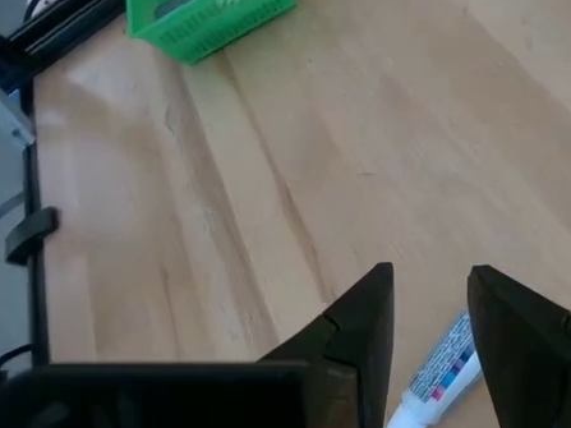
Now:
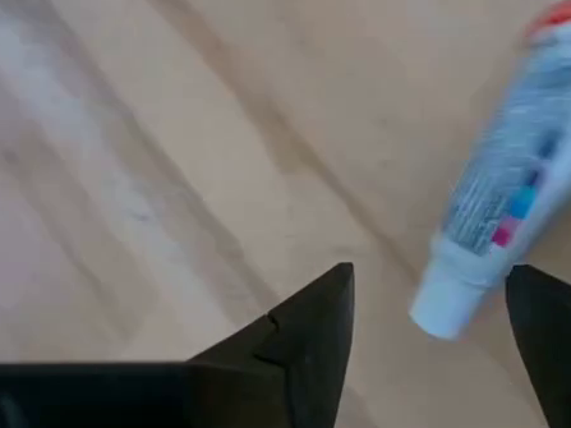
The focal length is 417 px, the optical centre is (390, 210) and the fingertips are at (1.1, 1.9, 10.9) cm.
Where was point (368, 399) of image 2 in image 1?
out of view
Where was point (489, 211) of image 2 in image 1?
[431, 380]
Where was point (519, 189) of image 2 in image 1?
[446, 372]
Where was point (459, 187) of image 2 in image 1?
[420, 367]
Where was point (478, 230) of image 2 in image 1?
[424, 390]
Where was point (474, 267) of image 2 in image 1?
[421, 409]
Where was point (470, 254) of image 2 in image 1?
[419, 401]
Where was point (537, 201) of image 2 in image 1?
[454, 380]
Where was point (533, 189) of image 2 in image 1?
[452, 374]
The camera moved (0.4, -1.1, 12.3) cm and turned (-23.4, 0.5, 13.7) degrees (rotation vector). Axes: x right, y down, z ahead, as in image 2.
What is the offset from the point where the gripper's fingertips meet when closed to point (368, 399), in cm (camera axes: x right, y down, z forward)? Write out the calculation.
Match in image 1: out of view, so can't triangulate
Estimated depth: about 14.3 cm
Right of the camera = (x - centre x) * depth / focal length = (368 - 390) * 14.3 / 417 = -0.8 cm
Down from the camera = (y - centre y) * depth / focal length = (399 - 210) * 14.3 / 417 = 6.5 cm
Offset = (right, down, depth) - fingertips = (-0.8, 6.5, 14.3) - (1.1, 1.9, 10.9) = (-1.9, 4.6, 3.4) cm
Is that point where the fingertips would close? no
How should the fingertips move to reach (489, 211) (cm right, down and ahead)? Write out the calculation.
Match in image 1: (431, 380)
Lens distortion: small
Without the rotation = (431, 380) rotated by (23.4, -0.5, -13.7) degrees = (441, 190)
Parallax in x = 441 - 489 = -48 px
Pixels from centre = 441 - 390 = 51 px
Depth = (focal length * move right - pixels from centre * move ahead) / parallax = (417 * 0.4 - 51 * 12.3) / (-48) = (166.8 - 627.3) / (-48) = -460.5 / (-48) = 9.6 cm
Right of the camera = (x - centre x) * depth / focal length = (489 - 390) * 9.6 / 417 = 2.3 cm
Down from the camera = (y - centre y) * depth / focal length = (211 - 210) * 9.6 / 417 = 0.0 cm
Offset = (right, down, depth) - fingertips = (2.3, 0.0, 9.6) - (1.1, 1.9, 10.9) = (1.2, -1.9, -1.3) cm
Is that point where the fingertips would close? no
